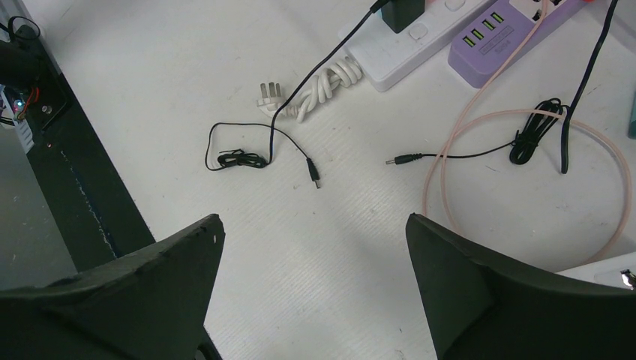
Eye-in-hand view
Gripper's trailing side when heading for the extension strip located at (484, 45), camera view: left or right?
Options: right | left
left
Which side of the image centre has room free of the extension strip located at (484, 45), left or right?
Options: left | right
left
